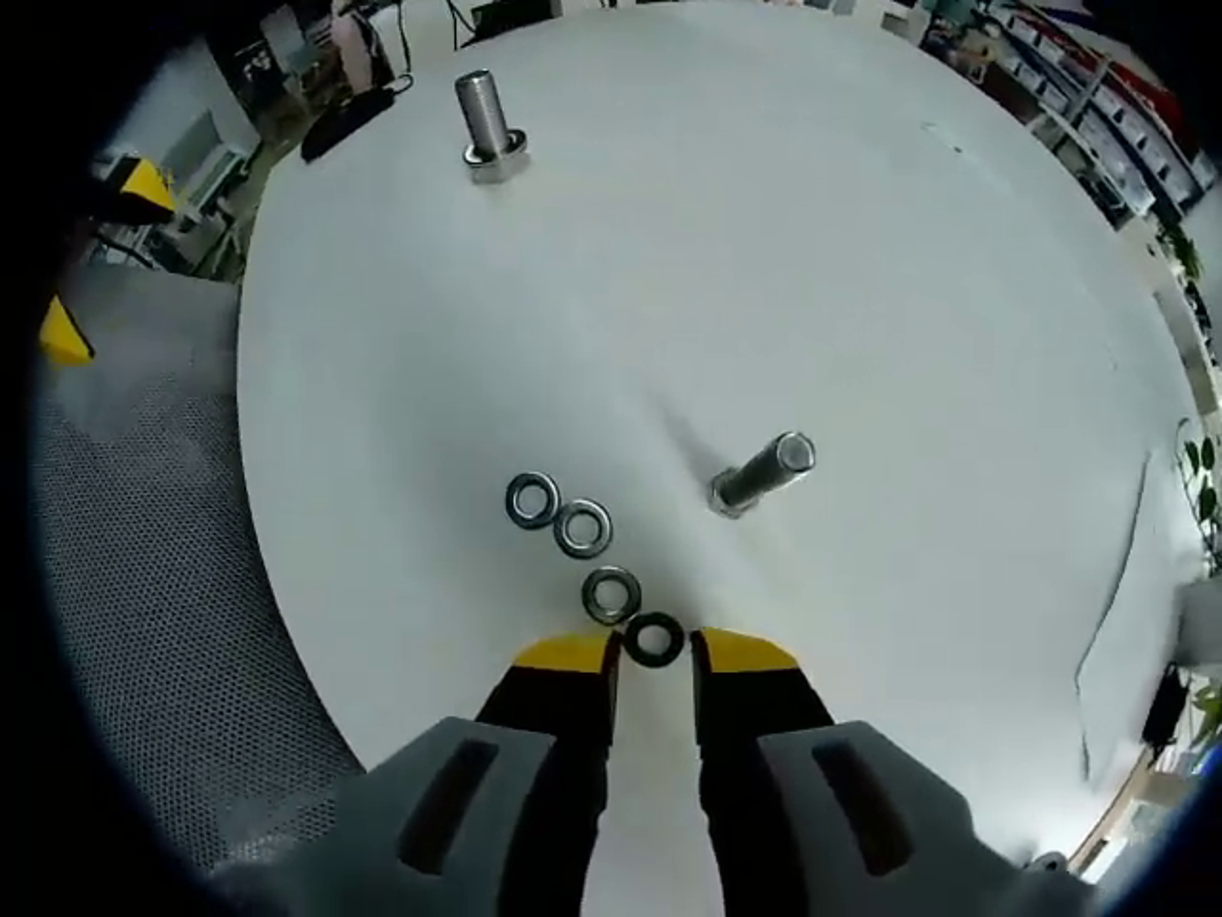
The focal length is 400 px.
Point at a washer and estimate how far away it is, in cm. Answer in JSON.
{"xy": [531, 478], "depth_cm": 13.3}
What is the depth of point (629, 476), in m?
0.133
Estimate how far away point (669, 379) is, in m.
0.141
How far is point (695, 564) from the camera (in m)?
0.126
